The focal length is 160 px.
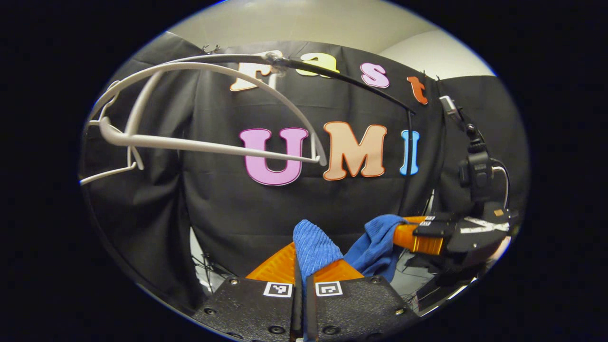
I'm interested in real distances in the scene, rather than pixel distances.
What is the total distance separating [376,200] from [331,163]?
32.7cm

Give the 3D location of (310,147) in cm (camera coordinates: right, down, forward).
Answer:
(2.8, -12.6, 63.7)

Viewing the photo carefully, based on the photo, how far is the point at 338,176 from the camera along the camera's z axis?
25.67 inches

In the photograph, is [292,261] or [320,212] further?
[320,212]

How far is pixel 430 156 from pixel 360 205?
0.58 m

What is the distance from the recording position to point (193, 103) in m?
0.59

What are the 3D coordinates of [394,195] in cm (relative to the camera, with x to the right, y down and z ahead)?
(48.6, 13.4, 70.5)

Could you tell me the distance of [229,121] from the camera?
620mm

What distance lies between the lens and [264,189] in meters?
0.65

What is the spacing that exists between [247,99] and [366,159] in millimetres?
646

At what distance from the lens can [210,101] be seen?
606 mm

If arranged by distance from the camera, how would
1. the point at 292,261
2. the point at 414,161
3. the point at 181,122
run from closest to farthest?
the point at 292,261 → the point at 181,122 → the point at 414,161

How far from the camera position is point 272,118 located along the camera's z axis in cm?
62.1

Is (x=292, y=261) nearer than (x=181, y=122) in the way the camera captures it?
Yes

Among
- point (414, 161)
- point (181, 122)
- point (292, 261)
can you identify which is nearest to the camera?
point (292, 261)

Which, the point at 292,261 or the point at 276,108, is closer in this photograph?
the point at 292,261

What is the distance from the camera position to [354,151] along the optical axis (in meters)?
0.64

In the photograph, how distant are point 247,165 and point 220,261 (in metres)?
0.71

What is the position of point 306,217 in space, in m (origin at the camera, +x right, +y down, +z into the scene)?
(0.008, 0.232, 0.674)

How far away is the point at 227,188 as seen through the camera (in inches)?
25.01

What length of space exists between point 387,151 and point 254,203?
0.69 metres

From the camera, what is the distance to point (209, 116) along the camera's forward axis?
0.61 metres

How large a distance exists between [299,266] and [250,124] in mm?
669
